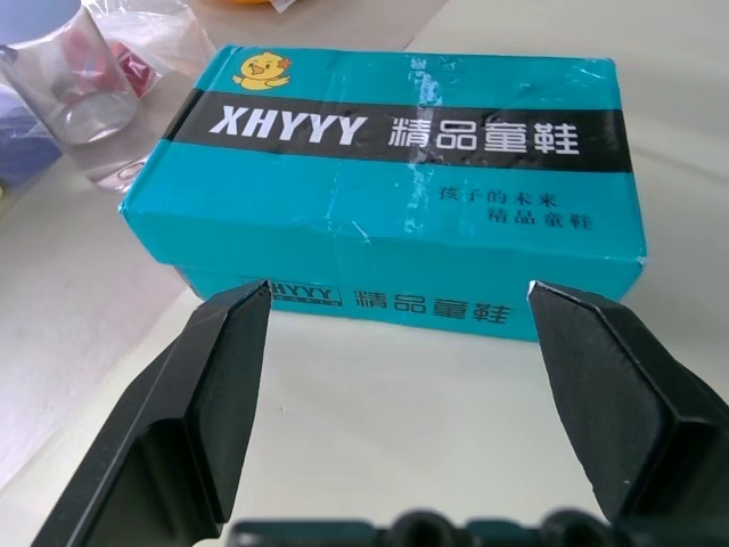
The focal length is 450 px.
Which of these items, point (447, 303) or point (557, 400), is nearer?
point (557, 400)

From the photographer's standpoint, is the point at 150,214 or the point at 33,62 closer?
the point at 150,214

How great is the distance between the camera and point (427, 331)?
22.0 centimetres

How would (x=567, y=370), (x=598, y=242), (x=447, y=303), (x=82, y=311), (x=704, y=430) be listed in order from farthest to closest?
(x=82, y=311)
(x=447, y=303)
(x=598, y=242)
(x=567, y=370)
(x=704, y=430)

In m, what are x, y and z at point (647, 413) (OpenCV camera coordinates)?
(0.041, 0.020, 0.063)

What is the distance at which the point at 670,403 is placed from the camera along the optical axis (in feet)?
0.199

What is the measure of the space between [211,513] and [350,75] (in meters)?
0.193

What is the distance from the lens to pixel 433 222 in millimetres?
159

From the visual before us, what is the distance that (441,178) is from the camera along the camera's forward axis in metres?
0.170

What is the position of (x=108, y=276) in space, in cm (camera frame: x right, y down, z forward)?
(-15.4, 0.1, 26.7)

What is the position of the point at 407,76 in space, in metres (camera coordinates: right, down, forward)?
(0.020, -0.091, 0.205)

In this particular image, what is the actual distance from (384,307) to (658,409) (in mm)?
147

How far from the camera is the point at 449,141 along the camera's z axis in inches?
7.08

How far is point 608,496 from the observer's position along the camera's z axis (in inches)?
2.82

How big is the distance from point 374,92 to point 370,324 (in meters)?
0.110

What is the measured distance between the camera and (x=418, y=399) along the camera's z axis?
0.203 m

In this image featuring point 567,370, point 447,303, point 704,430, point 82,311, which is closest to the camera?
point 704,430

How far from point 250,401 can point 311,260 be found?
0.328 feet

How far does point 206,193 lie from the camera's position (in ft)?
0.576

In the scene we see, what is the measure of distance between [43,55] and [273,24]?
21.6 centimetres

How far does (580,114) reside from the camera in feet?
0.600

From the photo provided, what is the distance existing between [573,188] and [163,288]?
0.716 ft

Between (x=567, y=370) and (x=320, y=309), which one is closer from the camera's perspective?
(x=567, y=370)
